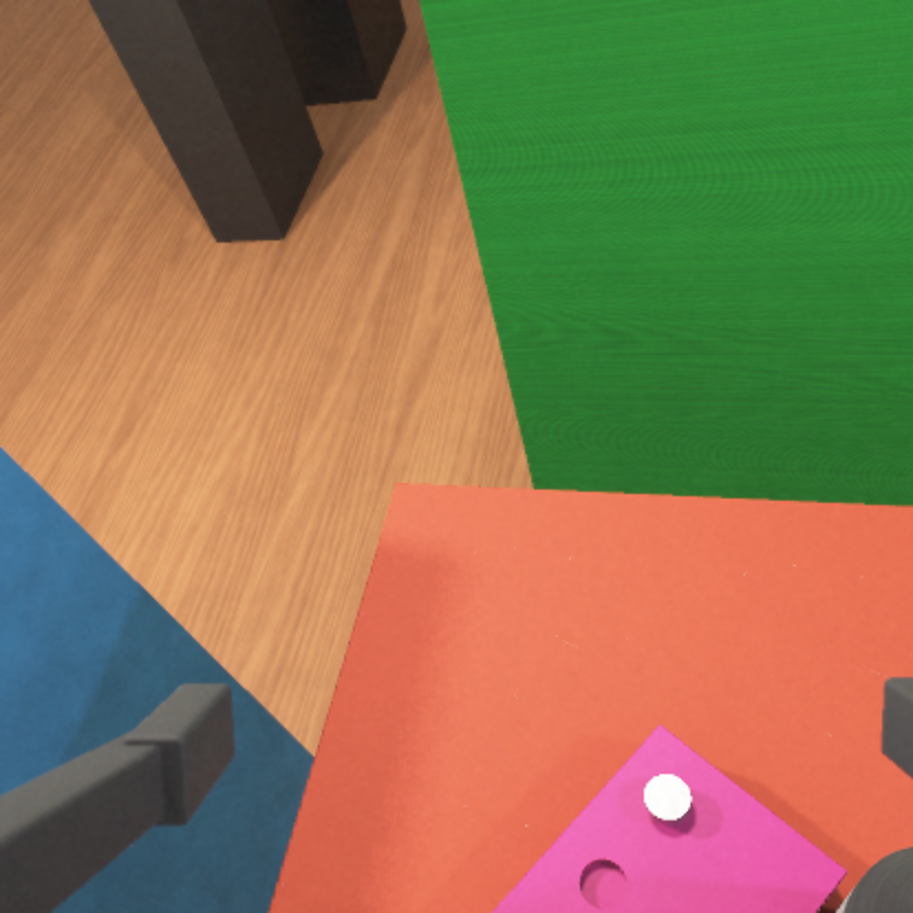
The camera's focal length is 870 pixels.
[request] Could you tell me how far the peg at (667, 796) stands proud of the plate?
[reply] 0.009 m
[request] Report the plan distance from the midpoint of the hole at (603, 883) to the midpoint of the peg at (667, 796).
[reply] 0.045 m
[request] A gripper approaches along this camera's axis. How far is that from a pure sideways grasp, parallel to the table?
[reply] 49 degrees
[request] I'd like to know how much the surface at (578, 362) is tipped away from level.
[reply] 90 degrees
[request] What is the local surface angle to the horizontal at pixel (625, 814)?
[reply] 0 degrees
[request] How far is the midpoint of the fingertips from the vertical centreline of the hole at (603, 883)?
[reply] 0.029 m
